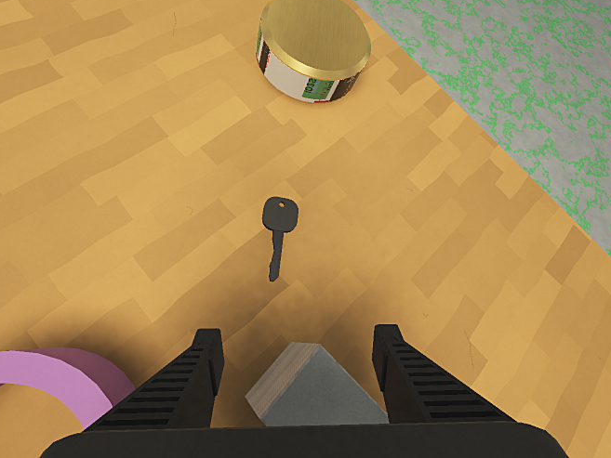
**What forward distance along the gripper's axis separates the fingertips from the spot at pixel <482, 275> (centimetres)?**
Around 11.1cm to go.

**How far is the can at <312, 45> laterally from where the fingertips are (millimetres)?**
Approximately 12mm to the right.

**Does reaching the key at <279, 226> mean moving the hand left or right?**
That's left.

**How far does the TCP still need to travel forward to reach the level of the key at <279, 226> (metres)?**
0.099m along the approach axis.

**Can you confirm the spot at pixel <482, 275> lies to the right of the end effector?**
Yep

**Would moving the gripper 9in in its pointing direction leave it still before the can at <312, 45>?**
Nope

